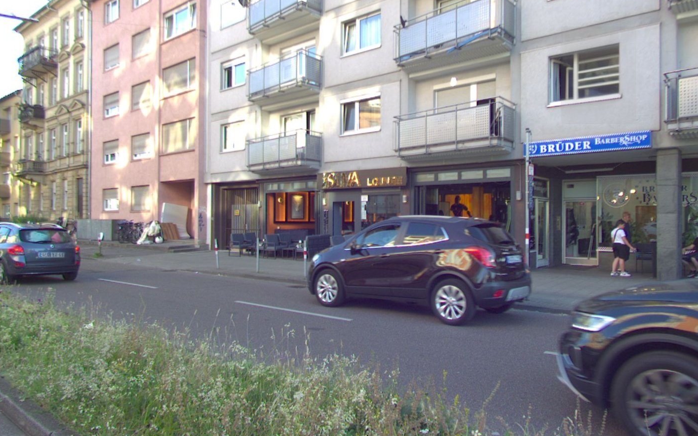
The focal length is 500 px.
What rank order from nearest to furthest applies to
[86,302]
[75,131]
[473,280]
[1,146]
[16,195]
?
[473,280]
[86,302]
[75,131]
[16,195]
[1,146]

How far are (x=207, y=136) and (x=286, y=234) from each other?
262 inches

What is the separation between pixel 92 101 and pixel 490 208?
85.7 feet

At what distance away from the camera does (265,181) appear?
2107 cm

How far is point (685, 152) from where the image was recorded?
12.6m

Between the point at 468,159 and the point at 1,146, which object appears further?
the point at 1,146

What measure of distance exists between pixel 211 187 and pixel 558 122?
16141 millimetres

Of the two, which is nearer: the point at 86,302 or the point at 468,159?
the point at 86,302

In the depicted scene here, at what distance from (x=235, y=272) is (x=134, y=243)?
1228 centimetres

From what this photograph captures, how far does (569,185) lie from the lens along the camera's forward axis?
16342mm

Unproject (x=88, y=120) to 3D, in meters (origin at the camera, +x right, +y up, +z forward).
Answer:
(-16.99, 6.20, 32.36)

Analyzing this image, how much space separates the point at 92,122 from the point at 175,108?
34.6 ft

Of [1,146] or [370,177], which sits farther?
[1,146]

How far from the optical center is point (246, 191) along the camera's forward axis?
81.5 ft

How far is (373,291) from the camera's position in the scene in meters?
8.40

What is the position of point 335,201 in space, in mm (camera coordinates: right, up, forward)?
(-495, 600, 18479)

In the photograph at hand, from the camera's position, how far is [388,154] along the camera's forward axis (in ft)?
54.8

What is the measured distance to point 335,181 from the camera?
59.6ft

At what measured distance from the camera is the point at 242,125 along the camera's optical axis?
22.8m

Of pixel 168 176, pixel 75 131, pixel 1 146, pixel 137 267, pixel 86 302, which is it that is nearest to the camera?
pixel 86 302

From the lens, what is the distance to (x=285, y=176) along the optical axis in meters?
20.1

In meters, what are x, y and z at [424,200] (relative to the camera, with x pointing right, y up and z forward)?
(2.44, 0.57, 16.17)

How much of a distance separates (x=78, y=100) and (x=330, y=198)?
2378cm
